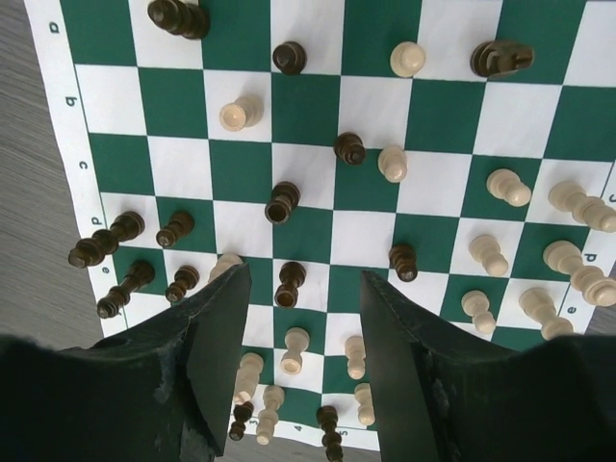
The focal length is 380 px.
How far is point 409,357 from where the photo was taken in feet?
0.24

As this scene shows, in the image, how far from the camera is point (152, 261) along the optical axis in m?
0.25

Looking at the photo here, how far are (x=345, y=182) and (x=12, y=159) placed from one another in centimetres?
20.8

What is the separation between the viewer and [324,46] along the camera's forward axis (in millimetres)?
189

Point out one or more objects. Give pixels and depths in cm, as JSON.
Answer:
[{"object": "board", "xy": [240, 173], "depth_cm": 22.1}]

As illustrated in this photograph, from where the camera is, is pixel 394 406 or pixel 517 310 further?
pixel 517 310

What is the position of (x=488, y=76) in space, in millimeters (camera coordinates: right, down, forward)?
(82, -70, 170)

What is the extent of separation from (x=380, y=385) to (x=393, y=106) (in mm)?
145

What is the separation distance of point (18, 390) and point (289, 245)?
201 millimetres

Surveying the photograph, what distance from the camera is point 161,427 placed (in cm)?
6.6

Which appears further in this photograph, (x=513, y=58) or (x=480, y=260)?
(x=480, y=260)

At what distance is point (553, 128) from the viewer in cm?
19.4

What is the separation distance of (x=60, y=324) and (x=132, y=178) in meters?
0.14

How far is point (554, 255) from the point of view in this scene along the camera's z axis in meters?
0.21

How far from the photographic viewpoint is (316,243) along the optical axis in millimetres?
234

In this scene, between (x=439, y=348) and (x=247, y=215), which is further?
(x=247, y=215)

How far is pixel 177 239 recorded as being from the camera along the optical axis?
0.22 m

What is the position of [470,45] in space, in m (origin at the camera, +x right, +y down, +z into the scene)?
(0.079, -0.090, 0.183)
